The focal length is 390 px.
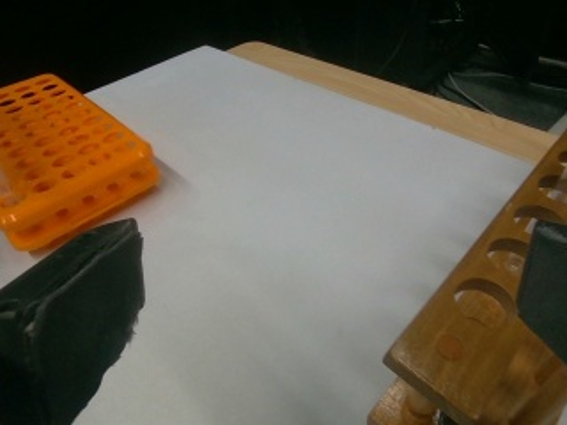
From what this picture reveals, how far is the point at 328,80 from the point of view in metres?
0.537

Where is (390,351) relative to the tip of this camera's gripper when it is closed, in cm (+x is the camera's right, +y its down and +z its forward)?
(2.9, 4.5, 2.9)

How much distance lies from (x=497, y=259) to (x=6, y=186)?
311mm

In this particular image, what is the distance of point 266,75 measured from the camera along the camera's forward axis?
51.8cm

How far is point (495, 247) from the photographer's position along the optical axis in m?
0.176

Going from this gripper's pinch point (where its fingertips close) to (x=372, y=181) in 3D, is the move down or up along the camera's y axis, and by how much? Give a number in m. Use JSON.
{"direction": "up", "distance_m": 0.034}

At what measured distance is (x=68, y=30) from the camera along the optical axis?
0.956m

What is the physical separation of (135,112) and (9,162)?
177 millimetres

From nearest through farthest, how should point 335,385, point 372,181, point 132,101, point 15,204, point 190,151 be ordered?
point 335,385
point 15,204
point 372,181
point 190,151
point 132,101

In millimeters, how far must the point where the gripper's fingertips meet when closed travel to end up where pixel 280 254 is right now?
180

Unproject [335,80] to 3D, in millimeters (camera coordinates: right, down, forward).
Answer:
(73, -184, 535)

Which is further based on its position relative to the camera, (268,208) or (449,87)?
(449,87)

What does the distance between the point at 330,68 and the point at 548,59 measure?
70.19 inches

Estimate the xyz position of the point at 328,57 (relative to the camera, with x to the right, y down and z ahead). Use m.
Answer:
(0.189, -0.648, 1.602)

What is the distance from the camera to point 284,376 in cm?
22.3

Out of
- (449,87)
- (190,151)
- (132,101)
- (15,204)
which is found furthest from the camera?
(449,87)

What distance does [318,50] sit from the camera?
62.93 inches

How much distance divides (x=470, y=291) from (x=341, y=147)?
24.7 cm

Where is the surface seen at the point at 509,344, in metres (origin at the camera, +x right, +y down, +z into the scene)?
(0.083, 0.048, 0.139)

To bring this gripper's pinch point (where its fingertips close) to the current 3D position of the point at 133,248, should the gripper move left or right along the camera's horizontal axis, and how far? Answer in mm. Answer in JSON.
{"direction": "left", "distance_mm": 42}

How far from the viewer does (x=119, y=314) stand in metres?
0.076

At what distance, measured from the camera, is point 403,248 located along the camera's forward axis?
0.284m

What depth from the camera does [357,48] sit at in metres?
1.528

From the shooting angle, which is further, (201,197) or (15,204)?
(201,197)

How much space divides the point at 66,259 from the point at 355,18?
1.611m

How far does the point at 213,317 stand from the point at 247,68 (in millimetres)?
393

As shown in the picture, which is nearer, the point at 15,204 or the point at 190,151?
the point at 15,204
